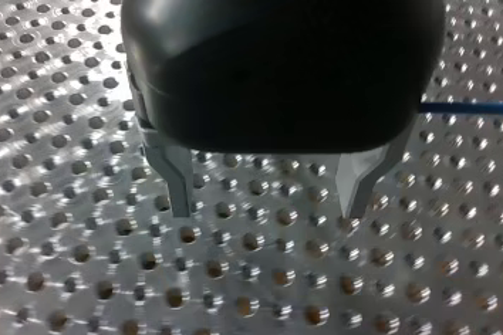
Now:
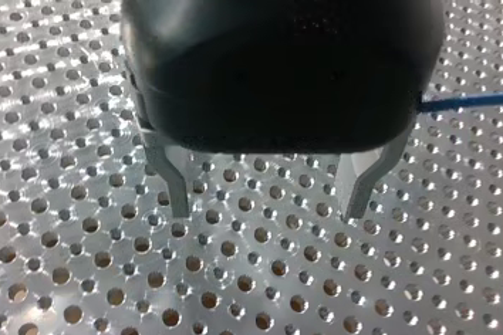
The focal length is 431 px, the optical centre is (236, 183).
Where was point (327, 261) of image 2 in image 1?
[456, 211]
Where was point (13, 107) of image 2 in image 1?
[57, 129]
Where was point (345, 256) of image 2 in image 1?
[472, 201]
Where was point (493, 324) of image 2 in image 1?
out of view
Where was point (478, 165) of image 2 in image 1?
out of view
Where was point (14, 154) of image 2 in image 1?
[76, 178]
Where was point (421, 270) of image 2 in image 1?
out of view
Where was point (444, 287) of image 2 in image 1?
out of view
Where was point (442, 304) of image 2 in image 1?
out of view
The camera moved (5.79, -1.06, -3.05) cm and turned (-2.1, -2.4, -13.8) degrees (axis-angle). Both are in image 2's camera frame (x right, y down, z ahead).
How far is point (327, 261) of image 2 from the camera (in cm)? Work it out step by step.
In image 1: (456, 211)
Lens distortion: small
Corrected for the turn = (456, 211) rotated by (2.1, 2.4, 13.8) degrees = (467, 251)
Parallax in x = 467 − 327 = 140 px
Pixels from centre = 467 − 236 = 231 px
Depth = (focal length × move right − pixels from centre × move ahead) ÷ parallax = (431 × 5.79 − 231 × (-3.05)) ÷ 140 = (2495.49 − (-704.55)) ÷ 140 = 3200.04 ÷ 140 = 22.9 cm
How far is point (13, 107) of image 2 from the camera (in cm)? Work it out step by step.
In image 1: (57, 129)
Lens distortion: small
Corrected for the turn = (57, 129) rotated by (2.1, 2.4, 13.8) degrees = (96, 75)
Parallax in x = 96 − 13 = 83 px
Pixels from centre = 96 − 236 = -140 px
Depth = (focal length × move right − pixels from centre × move ahead) ÷ parallax = (431 × 5.79 − (-140) × (-3.05)) ÷ 83 = (2495.49 − 427) ÷ 83 = 2068.49 ÷ 83 = 24.9 cm
